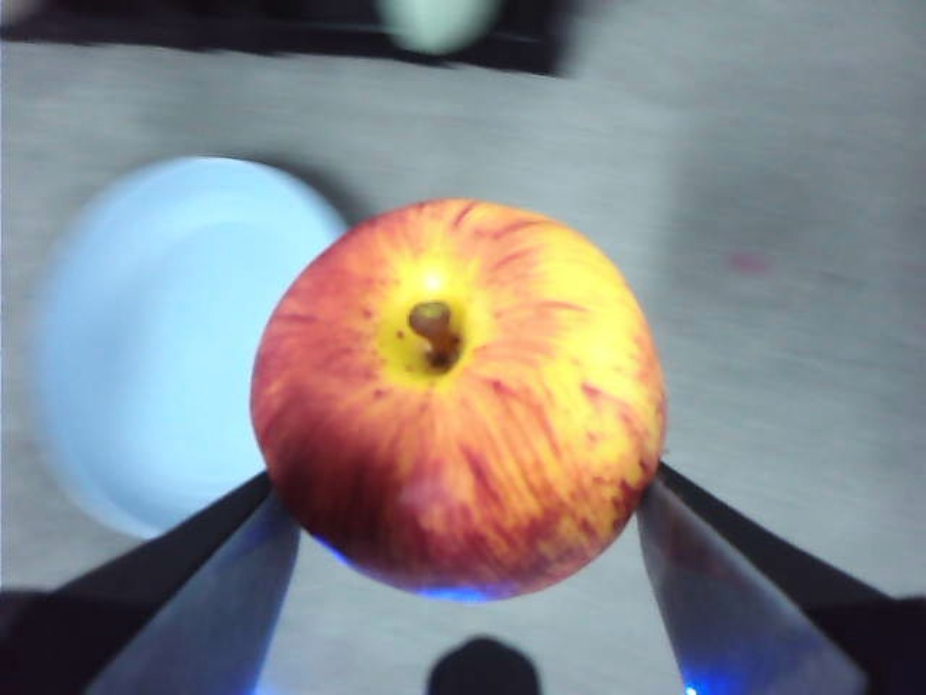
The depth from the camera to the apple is 9 centimetres.
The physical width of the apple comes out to 7 centimetres.
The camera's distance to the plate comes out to 38 centimetres.
